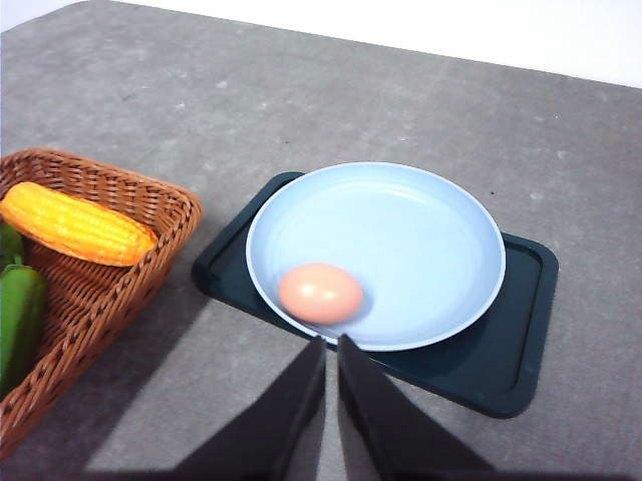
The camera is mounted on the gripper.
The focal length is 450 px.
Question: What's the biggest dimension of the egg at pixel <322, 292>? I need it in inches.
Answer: 2.3 in

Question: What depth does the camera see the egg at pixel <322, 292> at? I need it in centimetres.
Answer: 30.3 cm

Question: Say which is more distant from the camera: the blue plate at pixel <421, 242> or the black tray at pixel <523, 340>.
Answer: the blue plate

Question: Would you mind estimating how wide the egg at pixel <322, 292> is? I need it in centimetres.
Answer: 4.1 cm

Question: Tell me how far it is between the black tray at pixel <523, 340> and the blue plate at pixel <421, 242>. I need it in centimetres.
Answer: 10.8 cm

